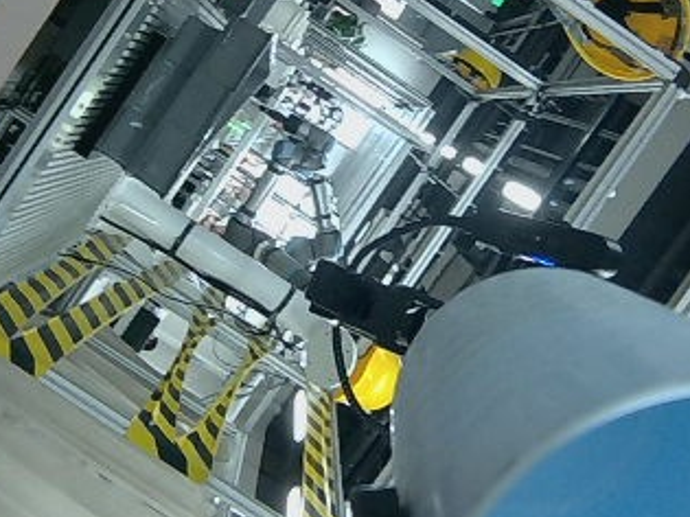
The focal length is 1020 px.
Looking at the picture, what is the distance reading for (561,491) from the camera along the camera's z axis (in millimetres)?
205

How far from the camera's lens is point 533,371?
0.144 metres

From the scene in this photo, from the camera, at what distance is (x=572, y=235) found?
610 millimetres

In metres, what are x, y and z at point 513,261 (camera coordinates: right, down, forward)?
(0.105, 0.002, 0.636)

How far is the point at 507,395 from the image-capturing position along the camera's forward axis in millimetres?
142

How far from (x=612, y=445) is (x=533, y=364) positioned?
6.2 cm

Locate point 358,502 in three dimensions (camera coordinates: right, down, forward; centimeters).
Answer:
(0.2, 3.6, 15.5)

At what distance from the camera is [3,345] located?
2.244 metres

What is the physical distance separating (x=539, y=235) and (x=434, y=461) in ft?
1.585

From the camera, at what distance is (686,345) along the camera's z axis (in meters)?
0.139

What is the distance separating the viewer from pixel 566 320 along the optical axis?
16.1 centimetres

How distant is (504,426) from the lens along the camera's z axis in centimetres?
13.4

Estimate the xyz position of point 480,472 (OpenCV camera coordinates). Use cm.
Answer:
(1.7, 2.6, 12.7)

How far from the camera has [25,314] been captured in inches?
96.63
